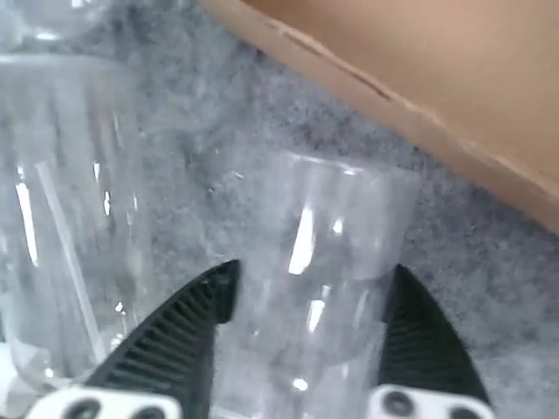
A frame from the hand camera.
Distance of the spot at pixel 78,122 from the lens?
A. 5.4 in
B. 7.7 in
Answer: A.
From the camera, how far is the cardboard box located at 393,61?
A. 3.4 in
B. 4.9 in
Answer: B.
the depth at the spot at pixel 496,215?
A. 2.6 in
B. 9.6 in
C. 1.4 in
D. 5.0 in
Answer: D.
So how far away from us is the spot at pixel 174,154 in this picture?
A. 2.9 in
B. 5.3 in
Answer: B.
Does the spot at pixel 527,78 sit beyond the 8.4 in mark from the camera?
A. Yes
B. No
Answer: B.
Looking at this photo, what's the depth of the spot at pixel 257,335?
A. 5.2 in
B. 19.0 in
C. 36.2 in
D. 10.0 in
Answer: A.
